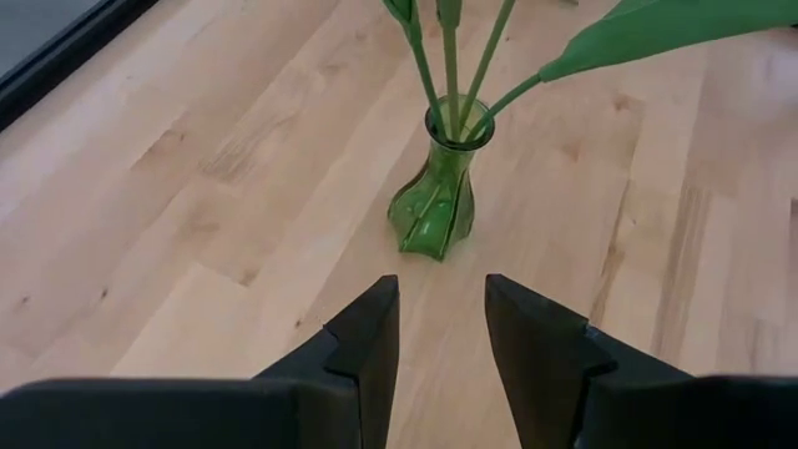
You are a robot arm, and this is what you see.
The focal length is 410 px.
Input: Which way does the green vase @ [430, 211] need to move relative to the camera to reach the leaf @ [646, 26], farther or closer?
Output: closer
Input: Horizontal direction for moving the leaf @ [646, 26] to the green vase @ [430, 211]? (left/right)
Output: left
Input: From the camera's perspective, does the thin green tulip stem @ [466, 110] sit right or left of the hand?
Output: right
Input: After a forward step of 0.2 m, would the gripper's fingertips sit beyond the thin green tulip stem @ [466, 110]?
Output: yep
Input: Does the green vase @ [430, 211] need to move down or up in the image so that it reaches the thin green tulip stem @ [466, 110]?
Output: up
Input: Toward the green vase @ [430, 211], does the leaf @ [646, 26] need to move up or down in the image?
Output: down
